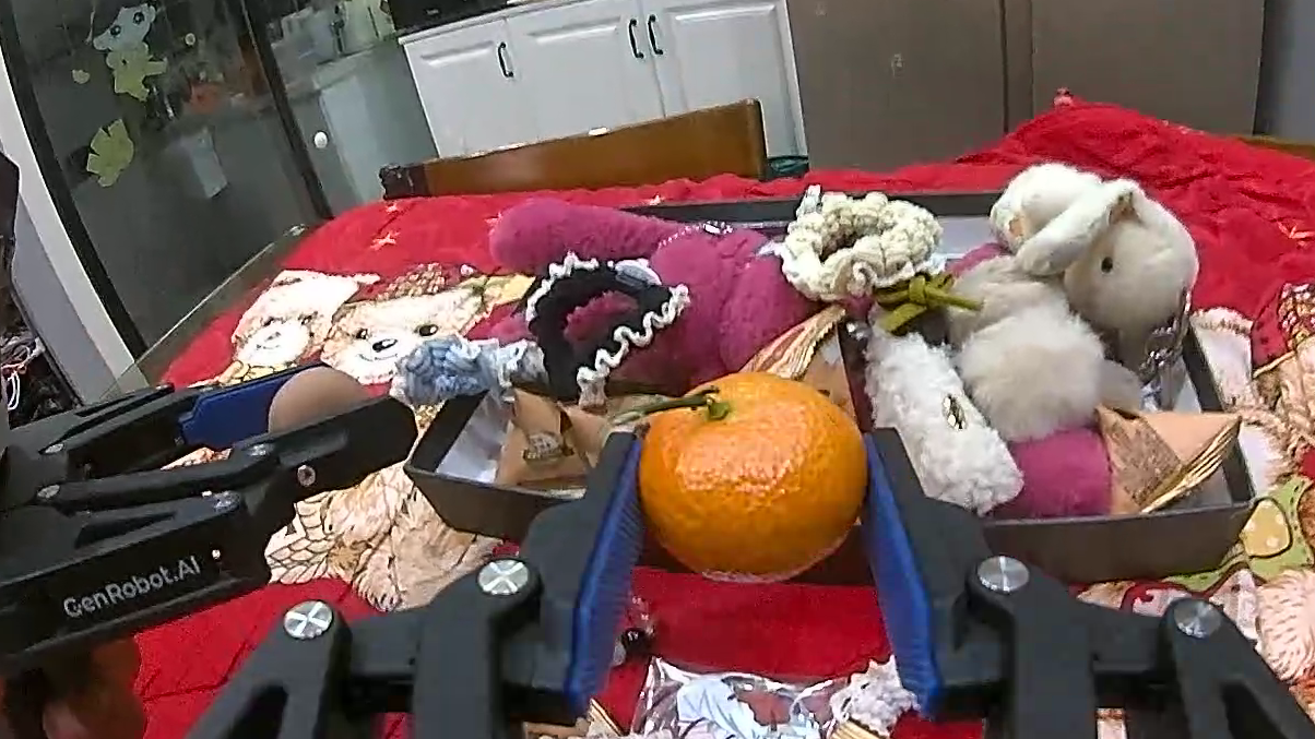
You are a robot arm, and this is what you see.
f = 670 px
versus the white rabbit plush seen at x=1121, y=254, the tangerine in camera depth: closer
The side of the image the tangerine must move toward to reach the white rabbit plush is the right.
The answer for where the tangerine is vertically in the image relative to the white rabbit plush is down.
